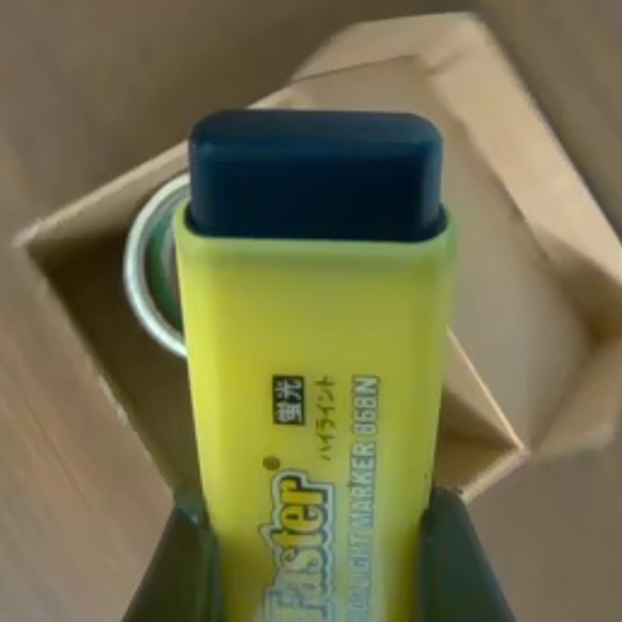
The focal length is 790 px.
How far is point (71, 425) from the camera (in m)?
0.40
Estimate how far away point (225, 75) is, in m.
0.44
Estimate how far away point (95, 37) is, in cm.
42.7
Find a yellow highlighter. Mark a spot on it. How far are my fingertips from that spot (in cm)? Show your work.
Where the fingertips would meet: pixel (321, 532), depth ≈ 9.5 cm
Yellow highlighter: pixel (312, 225), depth ≈ 6.8 cm
Forward = object depth − fingertip depth = 6.8 − 9.5 = -2.7 cm
Right of the fingertips ≈ -0.1 cm
Down from the fingertips ≈ -3.7 cm
Straight-line distance = √(forward² + right² + down²) = √((-2.7)² + (-0.1)² + (-3.7)²) = 4.6 cm
